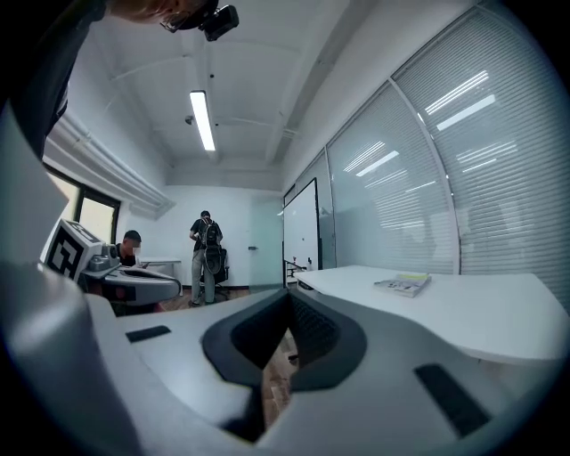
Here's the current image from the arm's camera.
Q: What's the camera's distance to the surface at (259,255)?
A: ~293 cm.
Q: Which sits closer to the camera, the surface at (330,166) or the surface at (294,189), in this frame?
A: The surface at (330,166).
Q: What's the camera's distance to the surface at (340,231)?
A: ~131 cm.
